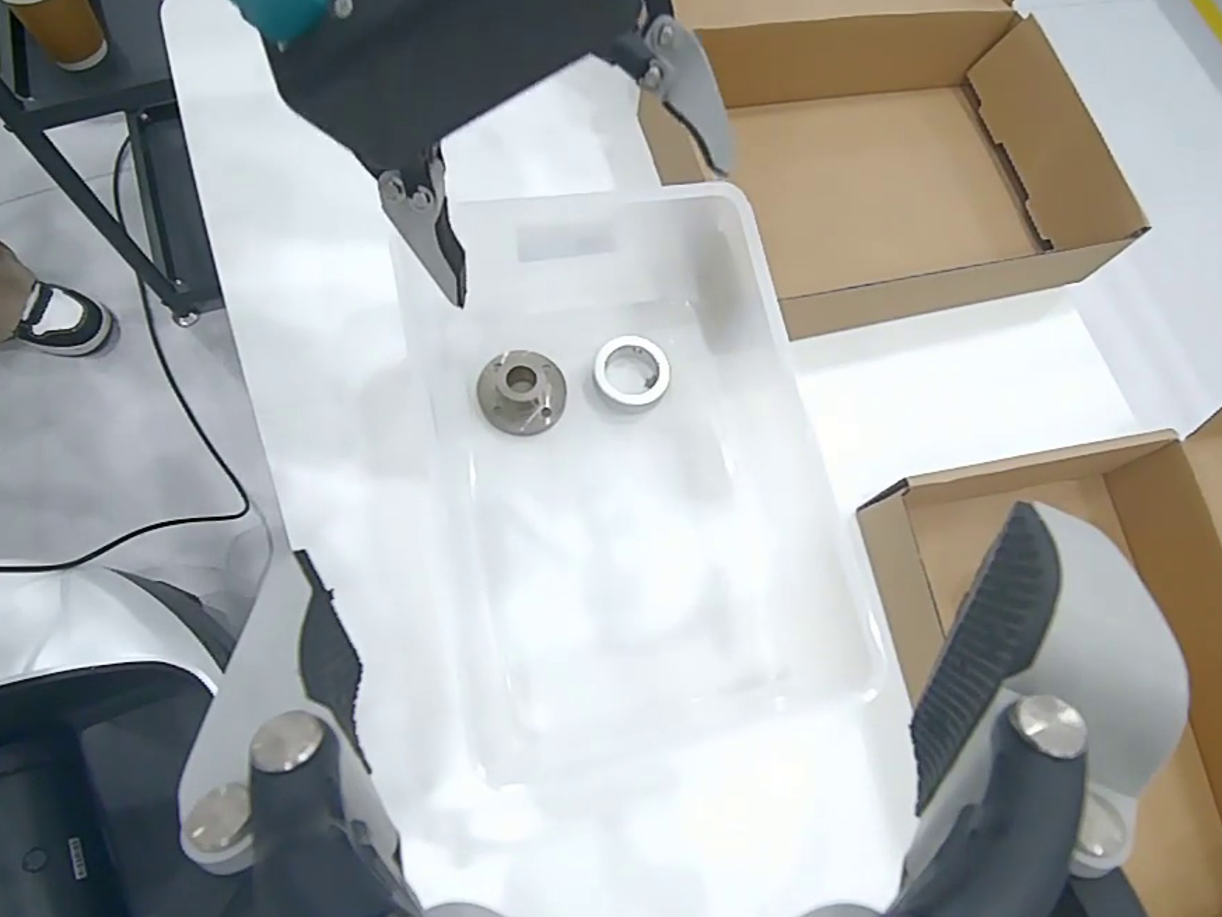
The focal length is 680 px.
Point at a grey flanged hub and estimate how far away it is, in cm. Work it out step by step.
Position in the image: (517, 395)
Edges: (476, 393), (566, 393)
Span in the image = 566 - 476 = 90 px
Physical span ≈ 5.5 cm
Depth = focal length · physical span / span in the image = 680 · 5.5 / 90 = 41.6 cm
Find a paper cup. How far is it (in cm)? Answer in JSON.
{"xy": [49, 6], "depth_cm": 58.8}
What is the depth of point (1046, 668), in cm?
7.8
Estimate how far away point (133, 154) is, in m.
1.007
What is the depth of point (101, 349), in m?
1.017
